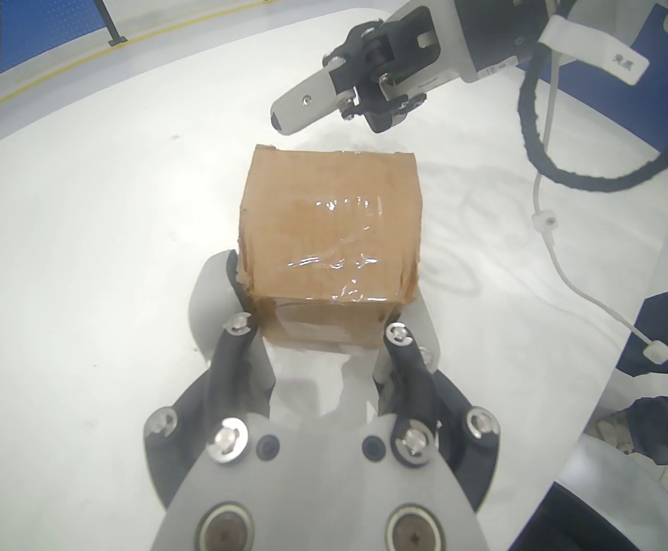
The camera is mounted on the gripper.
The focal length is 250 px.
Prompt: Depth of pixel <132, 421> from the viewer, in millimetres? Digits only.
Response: 139

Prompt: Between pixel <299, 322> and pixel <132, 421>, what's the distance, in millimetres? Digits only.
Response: 123

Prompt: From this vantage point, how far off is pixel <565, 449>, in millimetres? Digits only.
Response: 134

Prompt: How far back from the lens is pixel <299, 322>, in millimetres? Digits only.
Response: 114

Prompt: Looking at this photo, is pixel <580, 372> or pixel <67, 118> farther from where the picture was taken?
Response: pixel <67, 118>

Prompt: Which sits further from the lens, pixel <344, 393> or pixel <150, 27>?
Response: pixel <150, 27>

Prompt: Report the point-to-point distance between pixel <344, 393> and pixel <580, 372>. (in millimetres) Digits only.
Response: 160

